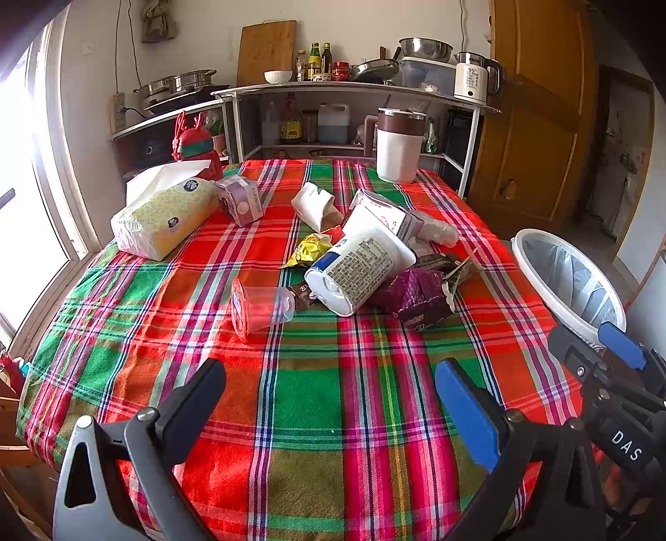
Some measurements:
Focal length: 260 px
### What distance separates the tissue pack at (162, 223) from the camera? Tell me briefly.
Somewhere near 25.0 centimeters.

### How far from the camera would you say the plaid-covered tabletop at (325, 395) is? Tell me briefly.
Its depth is about 15.3 centimeters.

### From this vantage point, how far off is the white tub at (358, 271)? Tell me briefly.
About 17.8 centimeters.

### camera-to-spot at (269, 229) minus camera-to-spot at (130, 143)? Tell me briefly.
About -62.1 centimeters.

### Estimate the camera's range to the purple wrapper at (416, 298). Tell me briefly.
The purple wrapper at (416, 298) sits about 17.3 centimeters away.

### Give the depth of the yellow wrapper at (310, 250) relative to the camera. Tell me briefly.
22.2 centimeters, roughly.

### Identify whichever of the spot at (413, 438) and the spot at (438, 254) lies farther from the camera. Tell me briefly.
The farther one is the spot at (438, 254).

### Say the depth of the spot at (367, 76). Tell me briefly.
About 80.8 centimeters.

